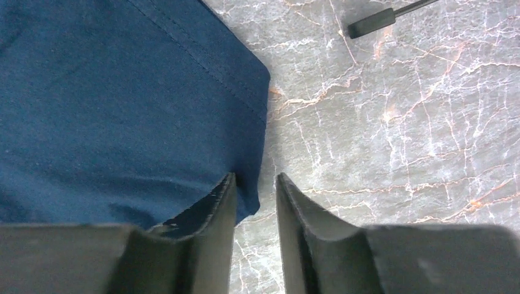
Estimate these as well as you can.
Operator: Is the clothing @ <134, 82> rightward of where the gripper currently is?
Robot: No
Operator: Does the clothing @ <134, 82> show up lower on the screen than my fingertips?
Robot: No
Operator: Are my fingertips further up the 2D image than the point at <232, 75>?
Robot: No
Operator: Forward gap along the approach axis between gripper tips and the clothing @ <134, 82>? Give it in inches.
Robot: 1.0 in
